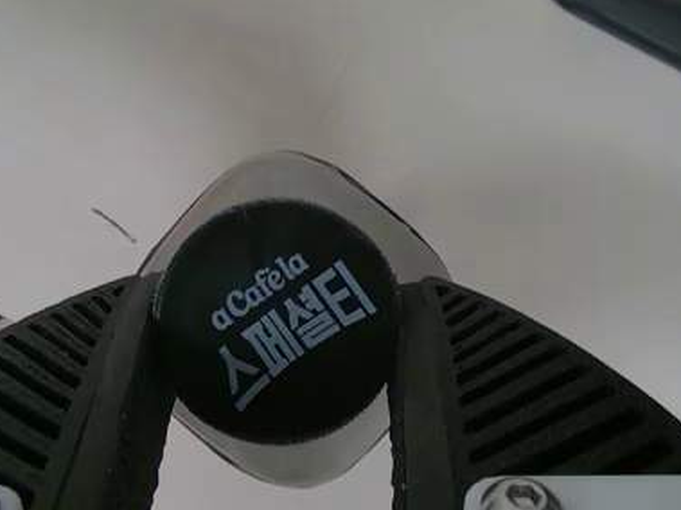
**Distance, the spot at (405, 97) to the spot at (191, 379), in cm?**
22.8cm

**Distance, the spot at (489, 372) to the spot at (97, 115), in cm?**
25.1cm

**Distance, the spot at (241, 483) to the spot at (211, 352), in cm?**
20.0cm

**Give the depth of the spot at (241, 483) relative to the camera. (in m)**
0.288m

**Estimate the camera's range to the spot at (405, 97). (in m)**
0.310m

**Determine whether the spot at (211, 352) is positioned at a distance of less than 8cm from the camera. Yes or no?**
no

